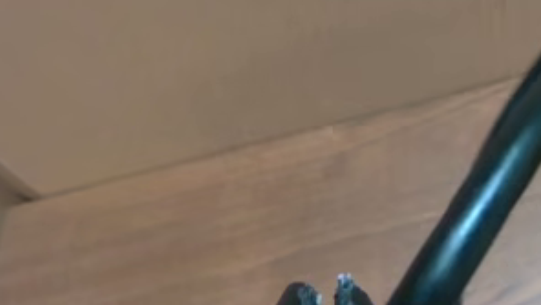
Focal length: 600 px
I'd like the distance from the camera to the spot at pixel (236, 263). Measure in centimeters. Approximately 71.2 cm.
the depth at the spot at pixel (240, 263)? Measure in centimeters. That's 71.0 cm.
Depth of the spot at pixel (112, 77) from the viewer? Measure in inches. Roughly 28.2 in.
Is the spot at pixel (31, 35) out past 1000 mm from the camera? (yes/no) No
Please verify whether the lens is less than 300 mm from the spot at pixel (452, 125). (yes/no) No
